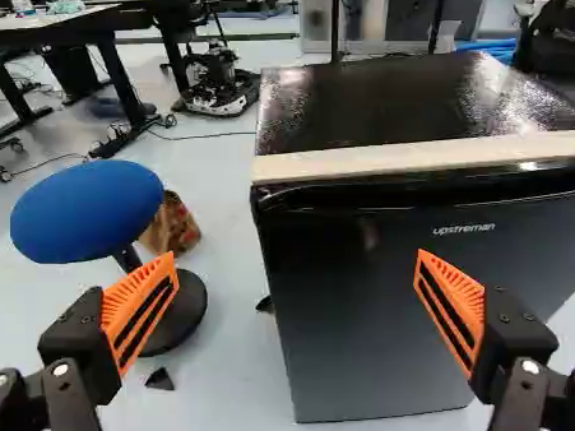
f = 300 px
The range from the camera to the fridge near [383, 321] is 47.1 cm.
The desk near [65, 24] is at a depth of 122.9 cm.
The spot at pixel [190, 313] is at a depth of 98.8 cm.
A string stretched from the spot at pixel [245, 292] to the blue stool near [87, 209] would measure 62.2 cm.
The blue stool near [87, 209] appears at a camera distance of 63.5 cm.
